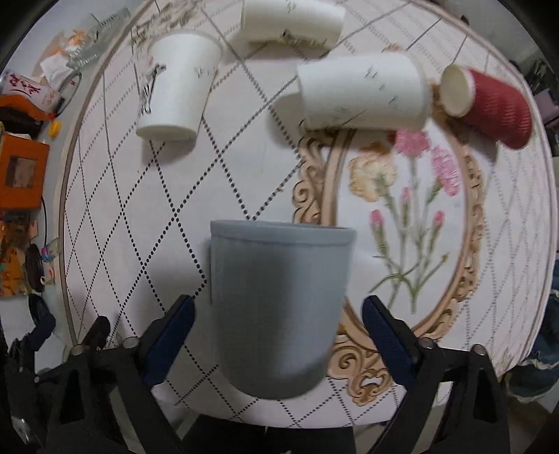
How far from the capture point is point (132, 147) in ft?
0.552

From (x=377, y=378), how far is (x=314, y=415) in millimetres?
79

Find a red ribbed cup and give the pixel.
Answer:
[489, 104]

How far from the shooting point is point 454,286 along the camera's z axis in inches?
6.24

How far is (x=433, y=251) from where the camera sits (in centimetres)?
15.9

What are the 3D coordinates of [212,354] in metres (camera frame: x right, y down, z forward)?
(-0.062, 0.111, 0.174)

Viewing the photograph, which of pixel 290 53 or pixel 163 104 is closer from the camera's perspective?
pixel 163 104

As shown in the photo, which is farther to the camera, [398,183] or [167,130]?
[398,183]

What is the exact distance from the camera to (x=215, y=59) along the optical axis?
12.8cm

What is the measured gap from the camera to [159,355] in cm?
6.6

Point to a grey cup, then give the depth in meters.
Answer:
(279,304), 0.086 meters

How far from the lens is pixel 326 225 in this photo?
16.3 cm

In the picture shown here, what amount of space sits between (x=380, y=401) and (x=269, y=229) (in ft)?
0.783

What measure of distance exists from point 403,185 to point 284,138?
10.7cm

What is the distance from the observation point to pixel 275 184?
0.163 m

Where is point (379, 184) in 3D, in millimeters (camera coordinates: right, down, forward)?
(83, -43, 159)

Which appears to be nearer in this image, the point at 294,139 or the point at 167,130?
the point at 167,130

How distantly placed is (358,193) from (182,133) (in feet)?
0.481

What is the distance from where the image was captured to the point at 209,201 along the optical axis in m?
0.167
